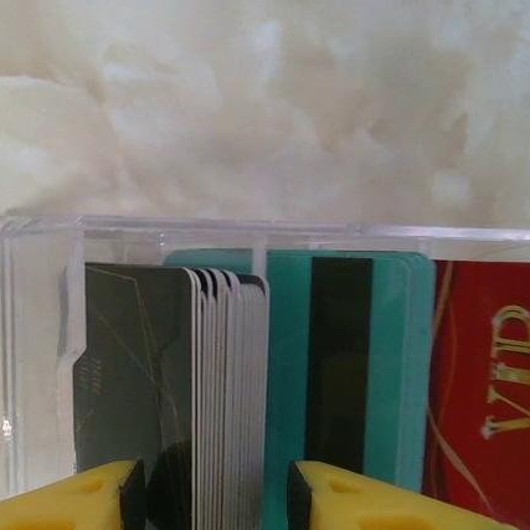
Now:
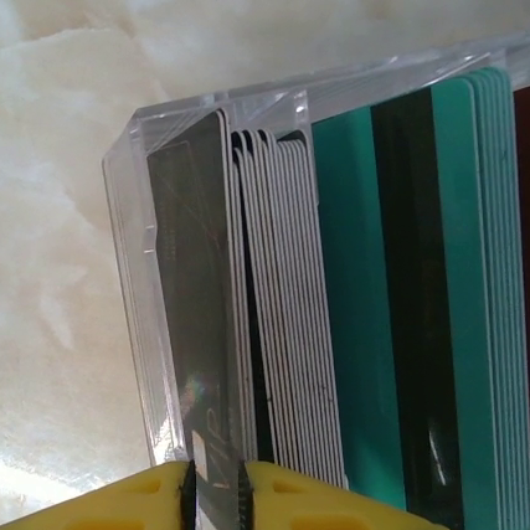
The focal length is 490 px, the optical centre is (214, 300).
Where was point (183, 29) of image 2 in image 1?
[155, 111]
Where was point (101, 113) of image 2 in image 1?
[51, 177]
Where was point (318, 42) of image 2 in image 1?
[277, 158]
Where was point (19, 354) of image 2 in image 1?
out of view
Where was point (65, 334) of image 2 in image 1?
out of view
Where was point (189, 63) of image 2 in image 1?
[156, 147]
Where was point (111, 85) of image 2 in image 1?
[68, 148]
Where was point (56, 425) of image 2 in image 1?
out of view
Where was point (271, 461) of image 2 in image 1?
on the gripper
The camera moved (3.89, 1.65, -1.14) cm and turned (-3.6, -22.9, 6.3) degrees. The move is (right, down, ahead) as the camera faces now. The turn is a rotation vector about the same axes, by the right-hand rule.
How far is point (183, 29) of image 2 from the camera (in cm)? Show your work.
In image 1: (155, 111)
Lens distortion: small
Corrected for the turn = (155, 111) rotated by (3.6, 22.9, -6.3) degrees = (332, 66)
Disparity in x = 332 − 183 = 149 px
Pixels from centre = 332 − 214 = 118 px
Depth = (focal length × move right − pixels from centre × move ahead) / disparity = (490 × 3.89 − 118 × (-1.14)) / 149 = (1906.1 − (-134.52)) / 149 = 2040.62 / 149 = 13.7 cm
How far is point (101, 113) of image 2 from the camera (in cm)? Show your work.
In image 1: (51, 177)
Lens distortion: small
Corrected for the turn = (51, 177) rotated by (3.6, 22.9, -6.3) degrees = (238, 158)
Disparity in x = 238 − 101 = 137 px
Pixels from centre = 238 − 214 = 24 px
Depth = (focal length × move right − pixels from centre × move ahead) / disparity = (490 × 3.89 − 24 × (-1.14)) / 137 = (1906.1 − (-27.36)) / 137 = 1933.46 / 137 = 14.1 cm
